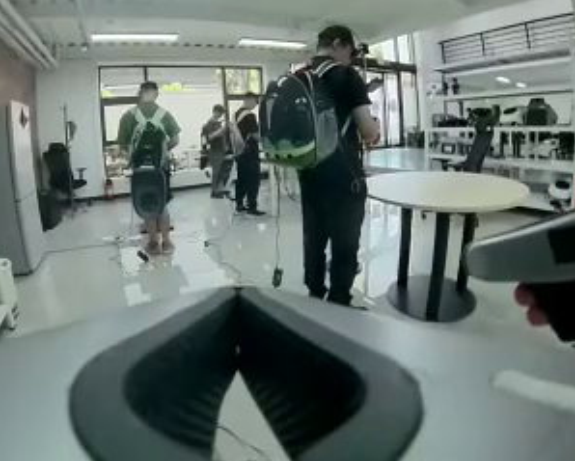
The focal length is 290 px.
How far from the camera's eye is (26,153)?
1.899 metres

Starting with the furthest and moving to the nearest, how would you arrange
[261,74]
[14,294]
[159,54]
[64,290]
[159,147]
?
1. [261,74]
2. [159,54]
3. [159,147]
4. [64,290]
5. [14,294]

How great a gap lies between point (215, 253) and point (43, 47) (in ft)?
12.293

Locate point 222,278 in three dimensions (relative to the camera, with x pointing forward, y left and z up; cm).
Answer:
(223.5, 48.3, -37.8)

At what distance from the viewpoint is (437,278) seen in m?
1.589

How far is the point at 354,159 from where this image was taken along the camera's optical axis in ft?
4.499

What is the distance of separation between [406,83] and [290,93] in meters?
5.263

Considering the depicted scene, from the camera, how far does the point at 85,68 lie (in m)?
3.710

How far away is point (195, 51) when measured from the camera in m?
4.266

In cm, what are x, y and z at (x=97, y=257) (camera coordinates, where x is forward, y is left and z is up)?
(247.0, 177.1, -33.3)

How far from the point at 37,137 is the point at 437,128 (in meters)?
6.223

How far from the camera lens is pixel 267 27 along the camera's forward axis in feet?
12.106

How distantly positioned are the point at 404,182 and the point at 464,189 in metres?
0.359

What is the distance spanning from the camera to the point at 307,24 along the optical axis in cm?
375.0

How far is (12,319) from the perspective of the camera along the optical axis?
1.361 metres

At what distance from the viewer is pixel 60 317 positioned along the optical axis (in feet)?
5.205

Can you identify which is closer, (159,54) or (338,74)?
(338,74)

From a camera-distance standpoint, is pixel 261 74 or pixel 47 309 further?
pixel 261 74

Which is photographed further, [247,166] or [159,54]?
[159,54]

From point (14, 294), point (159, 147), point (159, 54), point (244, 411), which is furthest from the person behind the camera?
point (159, 54)

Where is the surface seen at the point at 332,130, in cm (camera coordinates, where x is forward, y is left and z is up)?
(125.1, -21.1, 43.7)

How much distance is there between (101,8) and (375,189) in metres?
3.606

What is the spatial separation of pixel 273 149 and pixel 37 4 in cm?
358.9
